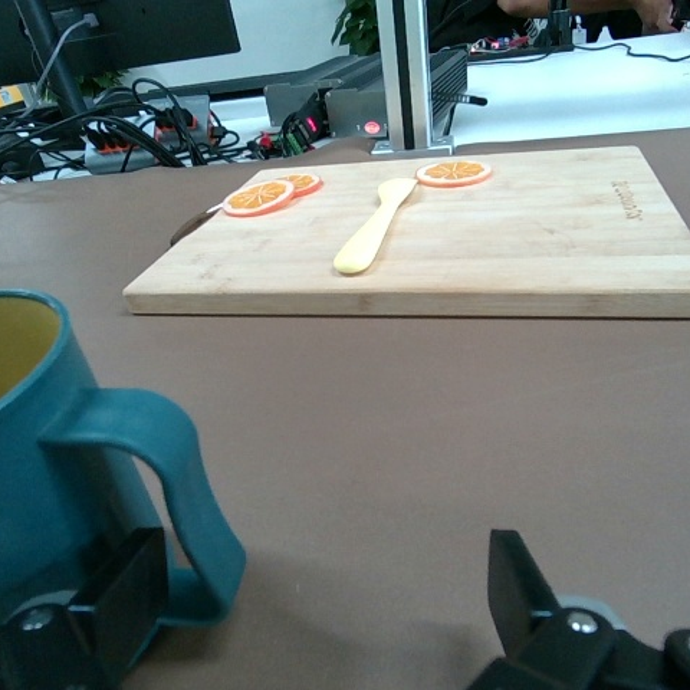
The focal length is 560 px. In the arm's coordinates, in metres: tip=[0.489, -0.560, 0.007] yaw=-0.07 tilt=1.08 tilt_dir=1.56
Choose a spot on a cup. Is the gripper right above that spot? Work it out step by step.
Cup: at (20, 485)
Going straight down, the gripper lands at: (336, 594)
Error right in the picture ≈ -0.055 m
Error up in the picture ≈ -0.020 m (measured parallel to the ground, though from here the point appears above the landing spot)
Picture right, in the arm's axes = (cos(yaw), sin(yaw)) = (cos(-0.07), sin(-0.07)) = (0.998, -0.070)
Picture up, in the arm's axes = (-sin(yaw), cos(yaw)) = (0.070, 0.998)
Move = error right × picture right + error up × picture up = -0.055 × (0.998, -0.070) + (-0.020) × (0.070, 0.998) = (-0.056, -0.016) m
Target = tip + move = (0.489, -0.560) + (-0.056, -0.016) = (0.433, -0.576) m
Distance to move = √((-0.056)² + (-0.016)²) = 0.058 m
Lined up (within 0.02 m)? 0.058 ≥ 0.02, so no
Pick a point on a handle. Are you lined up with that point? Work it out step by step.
Handle: at (138, 423)
Going straight down, the gripper lands at: (336, 594)
Error right in the picture ≈ -0.030 m
Error up in the picture ≈ -0.009 m (measured parallel to the ground, though from here the point appears above the landing spot)
Picture right, in the arm's axes = (cos(yaw), sin(yaw)) = (cos(-0.07), sin(-0.07)) = (0.998, -0.070)
Picture up, in the arm's axes = (-sin(yaw), cos(yaw)) = (0.070, 0.998)
Move = error right × picture right + error up × picture up = -0.030 × (0.998, -0.070) + (-0.009) × (0.070, 0.998) = (-0.031, -0.007) m
Target = tip + move = (0.489, -0.560) + (-0.031, -0.007) = (0.458, -0.567) m
Distance to move = √((-0.031)² + (-0.007)²) = 0.032 m
Lined up (within 0.02 m)? 0.032 ≥ 0.02, so no
